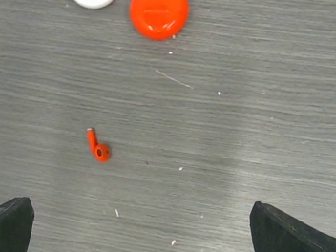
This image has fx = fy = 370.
Tell me how far into the scene the spot at (x=43, y=196) sits, measured from the camera. Tell me briefly. Approximately 13.1 inches.
In this picture, how far from the camera is the orange case at (x=157, y=7)? Tell me briefly. Maybe 12.5 inches.
Camera-to-spot at (x=226, y=167) range? Tell me briefly. About 12.7 inches.
Measure the spot at (x=201, y=194) to the orange case at (x=157, y=7), straight line. Tell me briefly. Approximately 6.3 inches.
